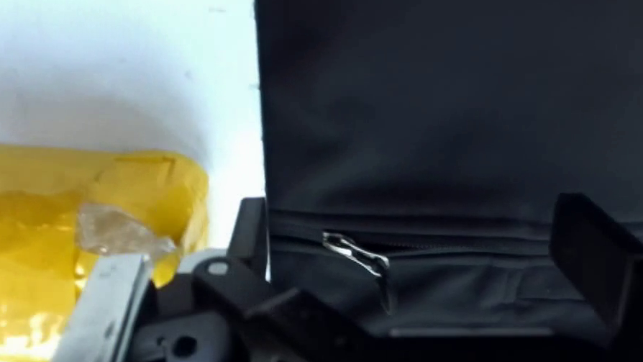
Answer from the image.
depth of the spot at (454, 258) = 22 centimetres
the spot at (558, 50) z-depth = 19 centimetres
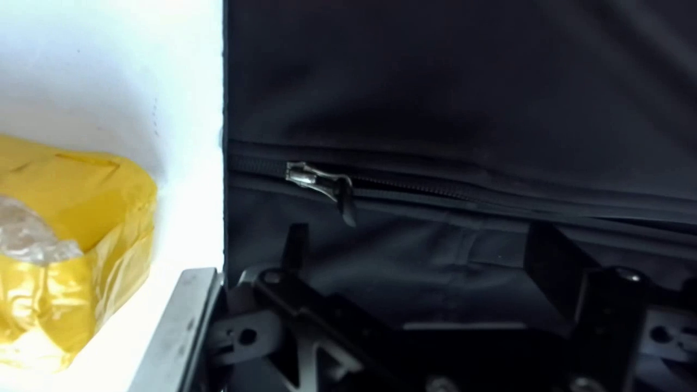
depth of the spot at (307, 336) = 10 centimetres
the spot at (588, 135) z-depth = 15 centimetres
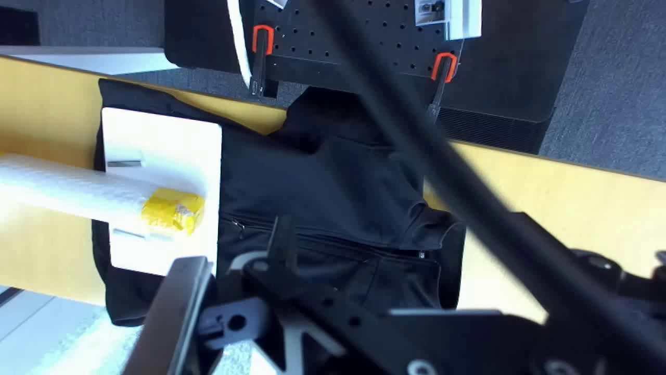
depth of the spot at (538, 69) = 54 centimetres
the spot at (224, 35) z-depth = 57 centimetres
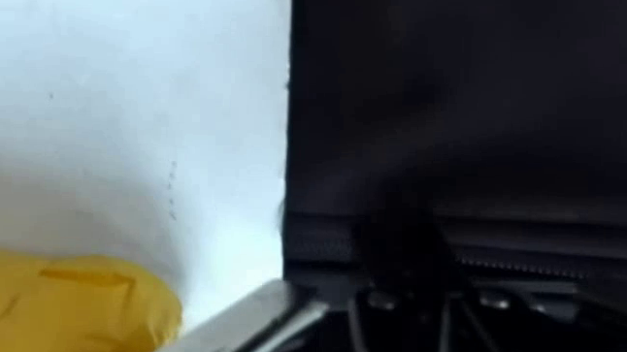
depth of the spot at (497, 225) = 17 centimetres
the spot at (572, 89) z-depth = 16 centimetres
